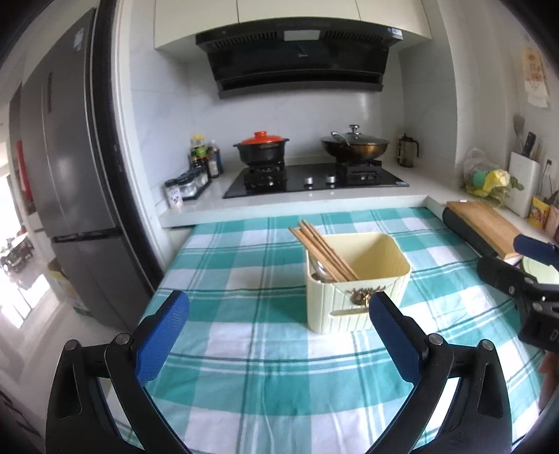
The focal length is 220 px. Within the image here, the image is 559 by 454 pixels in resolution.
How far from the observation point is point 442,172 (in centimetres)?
77.9

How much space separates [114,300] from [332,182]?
50.67 inches

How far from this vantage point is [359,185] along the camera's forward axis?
78.1cm

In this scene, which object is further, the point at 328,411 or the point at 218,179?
the point at 218,179

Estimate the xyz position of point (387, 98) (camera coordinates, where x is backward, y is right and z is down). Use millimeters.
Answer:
(-973, 651, -784)

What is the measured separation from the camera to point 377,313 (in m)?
0.097

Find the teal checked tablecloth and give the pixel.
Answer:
(266, 377)

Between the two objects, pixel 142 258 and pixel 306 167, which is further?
pixel 306 167

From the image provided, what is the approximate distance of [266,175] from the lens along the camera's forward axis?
2.974ft

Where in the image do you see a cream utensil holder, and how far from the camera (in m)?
(356, 293), 0.279 m

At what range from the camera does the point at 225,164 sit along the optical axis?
120.2 cm

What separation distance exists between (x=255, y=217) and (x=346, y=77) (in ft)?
2.863

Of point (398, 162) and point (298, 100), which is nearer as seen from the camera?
point (298, 100)

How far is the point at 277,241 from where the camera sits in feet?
2.007

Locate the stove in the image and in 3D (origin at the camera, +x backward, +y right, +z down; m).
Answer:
[314,180], at (-0.880, 0.157, -0.215)

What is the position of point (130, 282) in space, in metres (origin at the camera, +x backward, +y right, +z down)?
(-0.835, -0.701, 0.244)

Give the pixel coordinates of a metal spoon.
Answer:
(320, 271)

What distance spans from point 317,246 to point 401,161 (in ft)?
3.424

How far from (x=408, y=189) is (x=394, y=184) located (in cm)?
6.4

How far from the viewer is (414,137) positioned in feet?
3.164

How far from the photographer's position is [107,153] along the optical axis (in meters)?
0.538

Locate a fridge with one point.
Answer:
(80,174)
